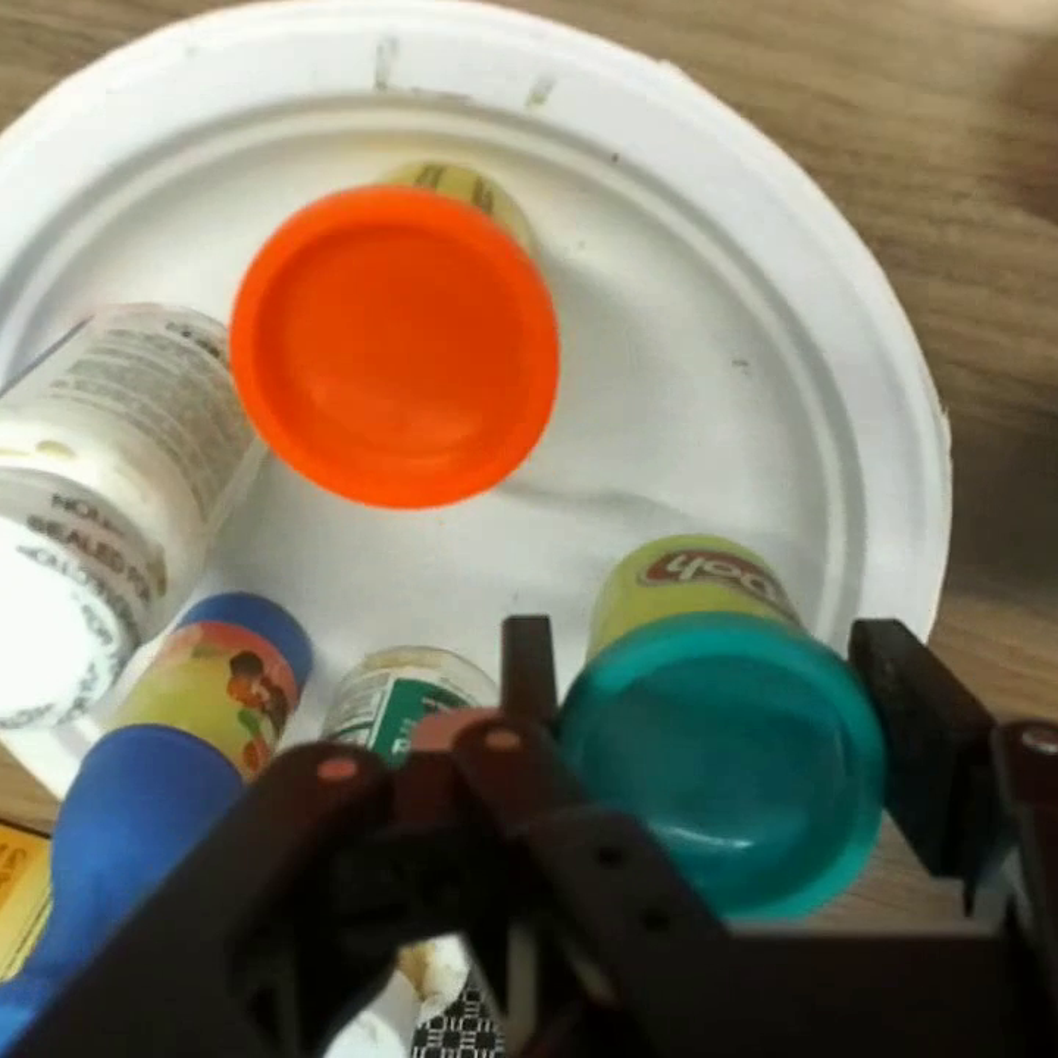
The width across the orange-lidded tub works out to 50 mm.
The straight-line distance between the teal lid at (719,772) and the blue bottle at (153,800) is 101 mm.
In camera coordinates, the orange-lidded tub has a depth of 165 mm.
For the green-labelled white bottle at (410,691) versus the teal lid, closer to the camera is the teal lid.
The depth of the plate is 218 mm.
